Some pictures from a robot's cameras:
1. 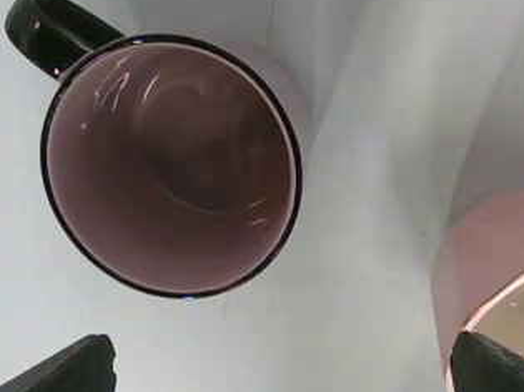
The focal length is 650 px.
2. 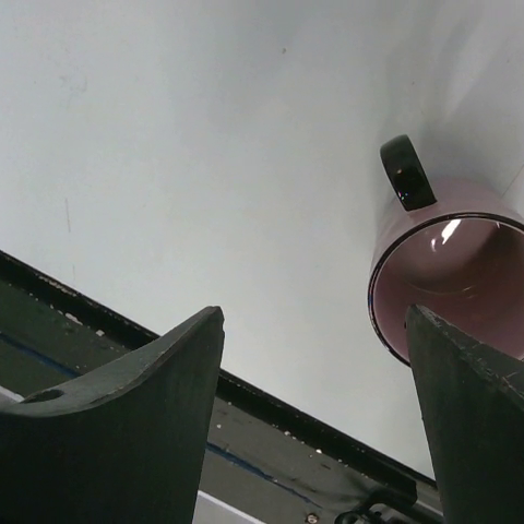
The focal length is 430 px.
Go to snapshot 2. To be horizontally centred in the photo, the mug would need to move left.
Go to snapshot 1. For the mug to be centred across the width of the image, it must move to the right.
